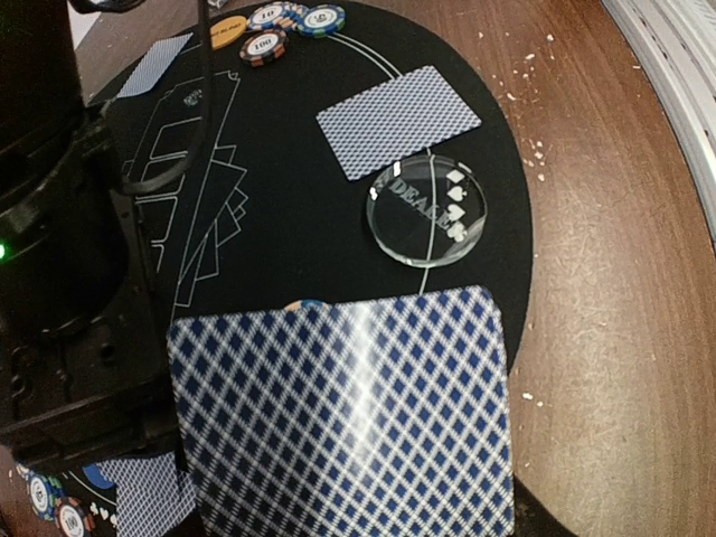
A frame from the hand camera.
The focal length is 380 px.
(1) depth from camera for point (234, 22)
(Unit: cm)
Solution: 28.4 cm
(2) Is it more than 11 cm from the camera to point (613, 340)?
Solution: yes
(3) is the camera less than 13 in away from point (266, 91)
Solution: yes
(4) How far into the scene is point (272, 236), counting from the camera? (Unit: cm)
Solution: 20.3 cm
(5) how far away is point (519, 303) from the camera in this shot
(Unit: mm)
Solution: 166 mm
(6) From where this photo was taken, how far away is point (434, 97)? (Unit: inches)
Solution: 8.3 in
